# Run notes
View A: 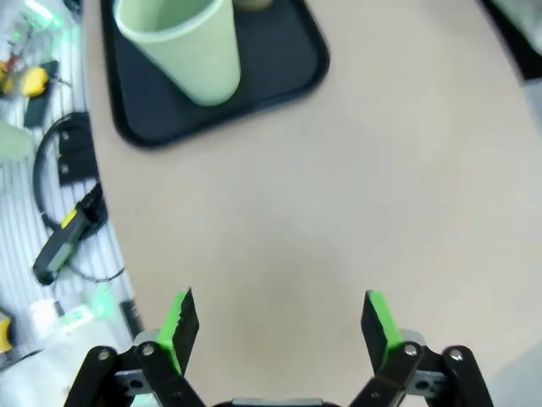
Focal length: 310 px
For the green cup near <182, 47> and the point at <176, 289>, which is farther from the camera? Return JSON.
{"answer": "point at <176, 289>"}

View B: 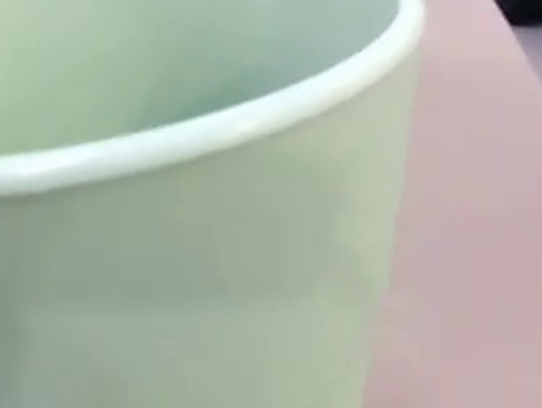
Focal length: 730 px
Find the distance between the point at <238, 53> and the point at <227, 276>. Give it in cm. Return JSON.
{"answer_cm": 6.9}

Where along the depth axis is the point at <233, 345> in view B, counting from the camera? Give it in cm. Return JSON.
{"answer_cm": 7.2}

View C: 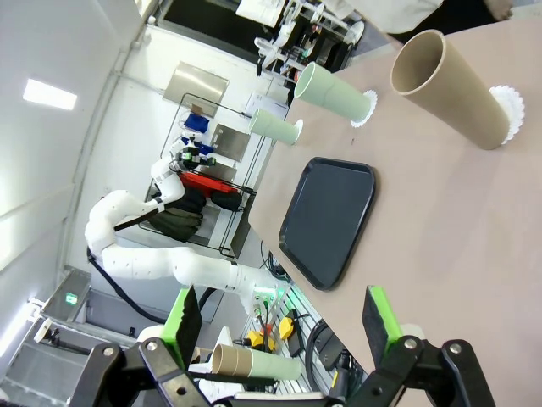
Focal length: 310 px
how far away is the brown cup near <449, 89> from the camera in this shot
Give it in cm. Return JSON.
{"answer_cm": 25.5}

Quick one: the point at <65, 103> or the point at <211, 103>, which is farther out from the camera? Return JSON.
{"answer": "point at <211, 103>"}

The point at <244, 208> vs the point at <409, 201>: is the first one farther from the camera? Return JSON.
{"answer": true}

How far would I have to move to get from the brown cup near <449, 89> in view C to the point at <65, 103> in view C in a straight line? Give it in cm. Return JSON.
{"answer_cm": 350.3}

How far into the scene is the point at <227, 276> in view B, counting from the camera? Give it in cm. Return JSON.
{"answer_cm": 6.7}

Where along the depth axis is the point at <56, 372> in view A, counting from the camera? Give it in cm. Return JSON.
{"answer_cm": 29.2}

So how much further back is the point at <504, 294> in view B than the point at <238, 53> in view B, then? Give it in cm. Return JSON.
{"answer_cm": 15.1}

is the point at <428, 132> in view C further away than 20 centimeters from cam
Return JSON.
{"answer": true}

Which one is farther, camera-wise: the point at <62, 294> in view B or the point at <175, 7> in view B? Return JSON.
{"answer": "point at <175, 7> in view B"}

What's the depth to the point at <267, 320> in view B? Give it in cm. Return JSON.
{"answer_cm": 7.3}

